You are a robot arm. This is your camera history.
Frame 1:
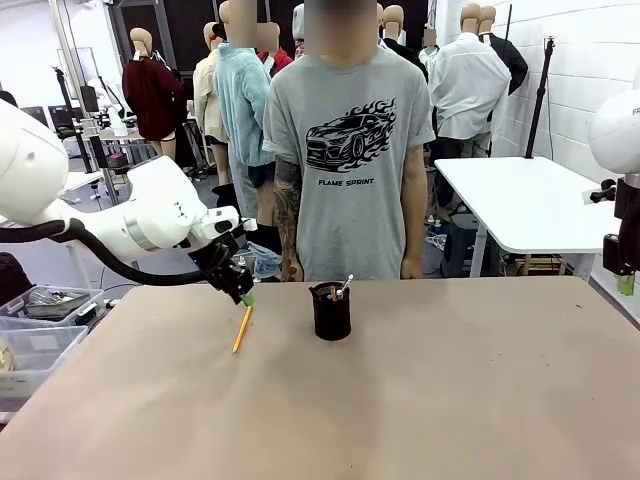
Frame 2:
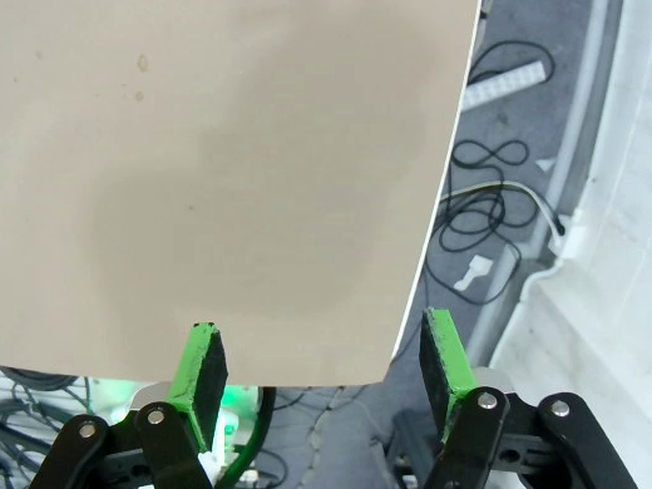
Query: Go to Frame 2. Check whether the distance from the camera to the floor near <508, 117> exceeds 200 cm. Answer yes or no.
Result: no
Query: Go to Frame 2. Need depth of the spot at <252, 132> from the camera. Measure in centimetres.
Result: 30.0
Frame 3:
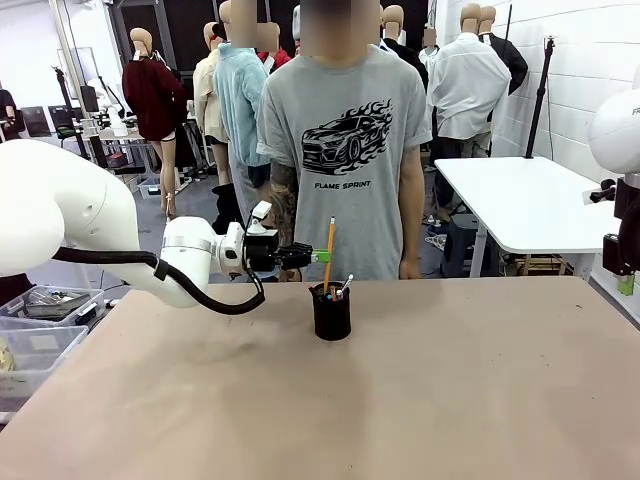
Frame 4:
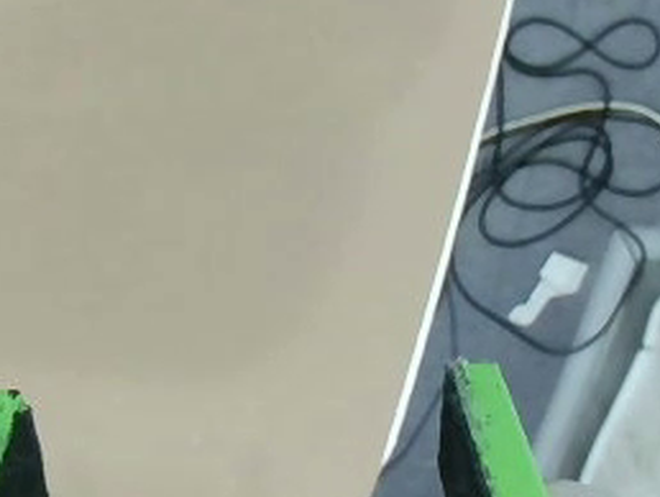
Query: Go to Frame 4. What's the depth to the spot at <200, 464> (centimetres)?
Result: 40.5
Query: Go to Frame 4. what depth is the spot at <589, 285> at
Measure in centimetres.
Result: 166.1
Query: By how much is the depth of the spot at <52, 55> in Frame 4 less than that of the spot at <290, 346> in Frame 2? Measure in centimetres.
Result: 9.8
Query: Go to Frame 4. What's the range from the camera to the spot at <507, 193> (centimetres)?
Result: 153.1
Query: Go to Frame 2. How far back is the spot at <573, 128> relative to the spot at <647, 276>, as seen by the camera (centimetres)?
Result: 25.7
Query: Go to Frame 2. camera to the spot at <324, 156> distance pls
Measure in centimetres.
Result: 31.7
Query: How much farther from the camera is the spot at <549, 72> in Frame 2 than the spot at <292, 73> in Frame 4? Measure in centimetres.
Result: 93.1
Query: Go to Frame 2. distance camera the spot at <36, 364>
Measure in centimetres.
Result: 36.6
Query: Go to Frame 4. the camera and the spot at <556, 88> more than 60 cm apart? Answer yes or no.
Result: yes
